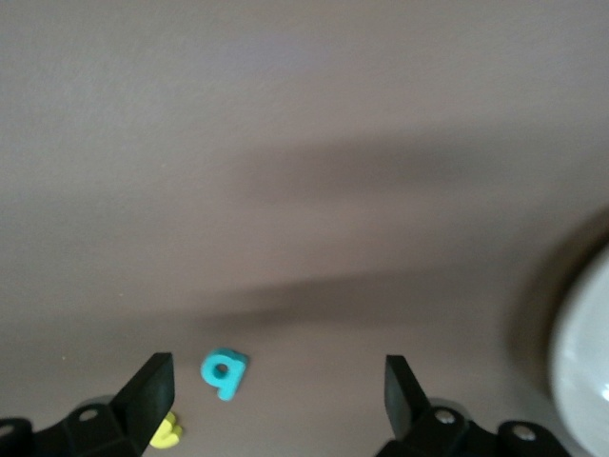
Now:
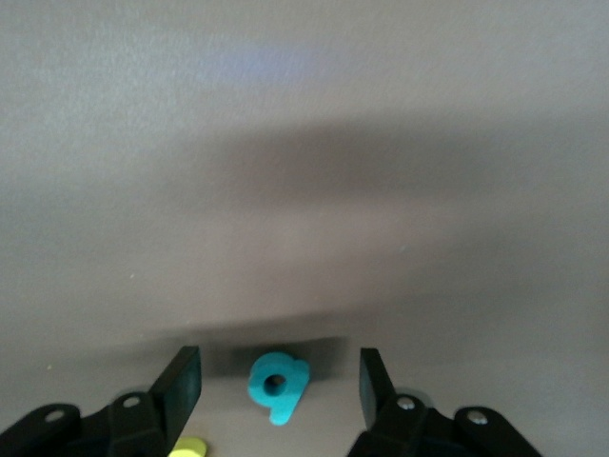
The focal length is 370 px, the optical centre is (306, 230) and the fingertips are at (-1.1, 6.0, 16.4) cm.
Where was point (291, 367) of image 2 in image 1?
[232, 358]
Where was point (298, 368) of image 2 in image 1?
[237, 359]
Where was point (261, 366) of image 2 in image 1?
[211, 357]
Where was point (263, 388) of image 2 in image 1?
[212, 373]
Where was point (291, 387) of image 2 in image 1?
[233, 373]
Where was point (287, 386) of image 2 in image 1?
[230, 372]
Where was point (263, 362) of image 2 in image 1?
[213, 354]
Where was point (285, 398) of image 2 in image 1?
[229, 381]
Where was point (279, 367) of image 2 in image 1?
[223, 358]
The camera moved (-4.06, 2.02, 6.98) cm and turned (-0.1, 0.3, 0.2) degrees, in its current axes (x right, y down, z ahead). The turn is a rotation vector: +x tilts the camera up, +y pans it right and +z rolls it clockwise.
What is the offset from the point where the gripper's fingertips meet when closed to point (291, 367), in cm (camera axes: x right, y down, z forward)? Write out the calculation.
Match in image 1: (232, 358)
Lens distortion: small
Corrected for the turn = (232, 358) rotated by (0.1, -0.3, -0.2) degrees = (230, 358)
Parallax in x = 230 − 291 = -61 px
Pixels from centre = 230 − 306 = -76 px
Depth = (focal length × move right − pixels from centre × move ahead) / parallax = (370 × (-4.06) − (-76) × 6.98) / (-61) = (-1502.2 − (-530.48)) / (-61) = -971.72 / (-61) = 15.9 cm
Right of the camera = (x − centre x) × depth / focal length = (291 − 306) × 15.9 / 370 = -0.6 cm
Down from the camera = (y − centre y) × depth / focal length = (367 − 230) × 15.9 / 370 = 5.9 cm
From the fingertips = (right, down, depth) − fingertips = (-0.6, 5.9, 15.9) − (-1.1, 6.0, 16.4) = (0.5, -0.1, -0.5) cm
Between the fingers? yes
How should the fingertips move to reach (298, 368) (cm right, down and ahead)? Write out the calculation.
Match in image 1: (237, 359)
Lens distortion: small
Corrected for the turn = (237, 359) rotated by (0.1, -0.3, -0.2) degrees = (235, 359)
Parallax in x = 235 − 298 = -63 px
Pixels from centre = 235 − 306 = -71 px
Depth = (focal length × move right − pixels from centre × move ahead) / parallax = (370 × (-4.06) − (-71) × 6.98) / (-63) = (-1502.2 − (-495.58)) / (-63) = -1006.62 / (-63) = 16.0 cm
Right of the camera = (x − centre x) × depth / focal length = (298 − 306) × 16.0 / 370 = -0.3 cm
Down from the camera = (y − centre y) × depth / focal length = (368 − 230) × 16.0 / 370 = 6.0 cm
From the fingertips = (right, down, depth) − fingertips = (-0.3, 6.0, 16.0) − (-1.1, 6.0, 16.4) = (0.8, 0.0, -0.4) cm
Between the fingers? yes
